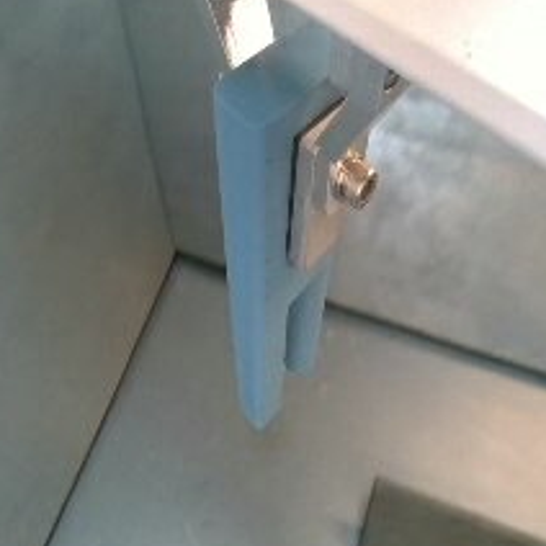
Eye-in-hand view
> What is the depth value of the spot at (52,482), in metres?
About 0.272 m.
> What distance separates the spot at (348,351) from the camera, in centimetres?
About 35.7 cm.
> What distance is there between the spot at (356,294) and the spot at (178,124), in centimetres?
About 20.4 cm.
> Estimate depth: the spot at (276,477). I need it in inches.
About 11.8 in.
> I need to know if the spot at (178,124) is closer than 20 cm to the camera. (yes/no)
No.
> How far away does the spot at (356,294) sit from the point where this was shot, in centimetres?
About 36.7 cm.
